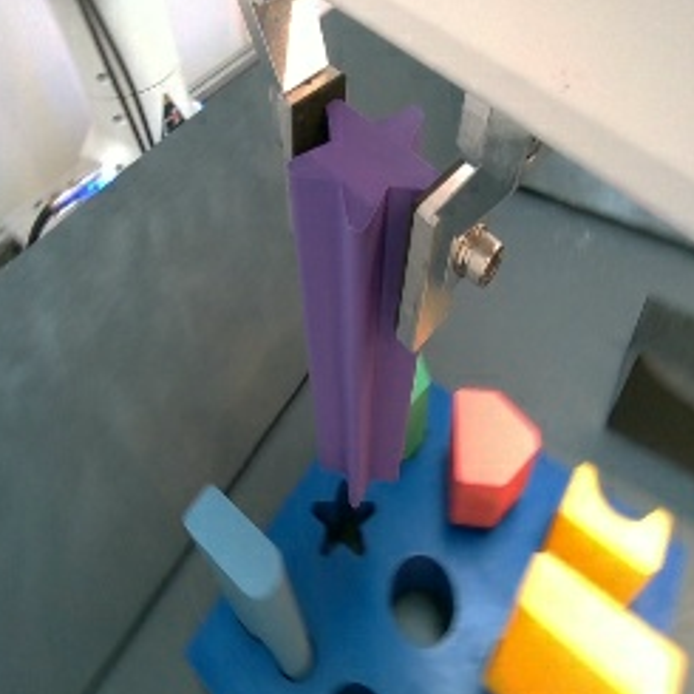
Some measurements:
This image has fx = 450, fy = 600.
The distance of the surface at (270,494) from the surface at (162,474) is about 8.9 centimeters.
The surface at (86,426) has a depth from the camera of 31.8 centimeters.
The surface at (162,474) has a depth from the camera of 34.8 centimeters.
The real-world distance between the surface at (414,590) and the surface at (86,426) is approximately 25.7 centimeters.
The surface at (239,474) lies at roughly 39.1 centimeters from the camera.
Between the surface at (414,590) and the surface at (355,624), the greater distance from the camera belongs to the surface at (414,590).
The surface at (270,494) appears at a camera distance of 38.0 centimeters.
